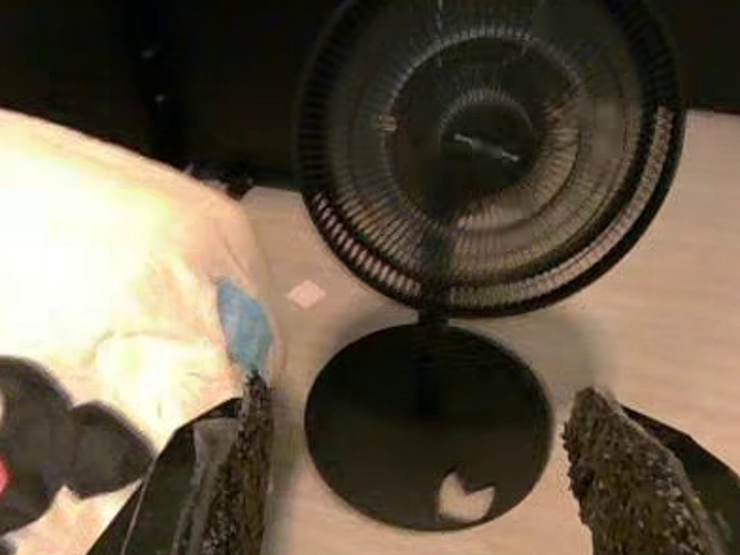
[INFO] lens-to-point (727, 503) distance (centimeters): 7.8
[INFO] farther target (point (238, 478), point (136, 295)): point (136, 295)
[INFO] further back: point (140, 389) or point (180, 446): point (140, 389)
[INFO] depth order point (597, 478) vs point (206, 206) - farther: point (206, 206)
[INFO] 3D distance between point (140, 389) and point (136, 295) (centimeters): 8.3
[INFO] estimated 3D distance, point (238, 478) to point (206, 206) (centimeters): 63.4
